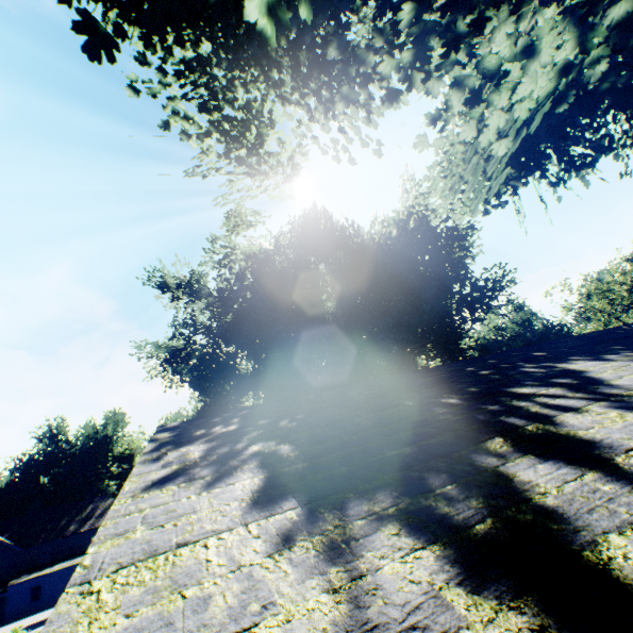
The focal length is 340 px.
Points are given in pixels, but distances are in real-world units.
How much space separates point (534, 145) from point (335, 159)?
561 centimetres

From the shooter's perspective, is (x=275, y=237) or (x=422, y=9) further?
(x=275, y=237)

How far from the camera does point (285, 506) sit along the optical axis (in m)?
1.87

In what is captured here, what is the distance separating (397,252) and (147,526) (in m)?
22.0

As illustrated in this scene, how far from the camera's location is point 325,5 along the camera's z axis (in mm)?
3618

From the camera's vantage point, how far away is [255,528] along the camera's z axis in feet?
5.53

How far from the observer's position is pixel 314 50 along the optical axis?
287 inches

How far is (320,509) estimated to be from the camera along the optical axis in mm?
1769

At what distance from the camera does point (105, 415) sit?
69.5 metres

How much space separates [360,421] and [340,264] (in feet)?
65.6

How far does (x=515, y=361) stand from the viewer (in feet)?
22.2

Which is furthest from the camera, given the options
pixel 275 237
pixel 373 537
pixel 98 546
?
pixel 275 237

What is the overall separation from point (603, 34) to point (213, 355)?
2192 centimetres

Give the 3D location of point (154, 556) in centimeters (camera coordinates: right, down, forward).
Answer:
(-75, 112, 158)

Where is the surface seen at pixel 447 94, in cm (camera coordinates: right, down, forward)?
(446, -757, 1161)

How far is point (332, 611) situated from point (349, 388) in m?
6.02

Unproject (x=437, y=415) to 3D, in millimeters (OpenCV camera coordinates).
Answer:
(1208, 985, 3365)

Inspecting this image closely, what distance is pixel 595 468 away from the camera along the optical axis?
168 cm

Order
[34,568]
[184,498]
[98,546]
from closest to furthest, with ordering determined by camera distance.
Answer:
[98,546] < [184,498] < [34,568]

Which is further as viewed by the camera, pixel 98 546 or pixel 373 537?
pixel 98 546

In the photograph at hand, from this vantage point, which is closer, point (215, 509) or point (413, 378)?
point (215, 509)

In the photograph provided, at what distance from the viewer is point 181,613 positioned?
1.17 meters

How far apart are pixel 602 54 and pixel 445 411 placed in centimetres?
417
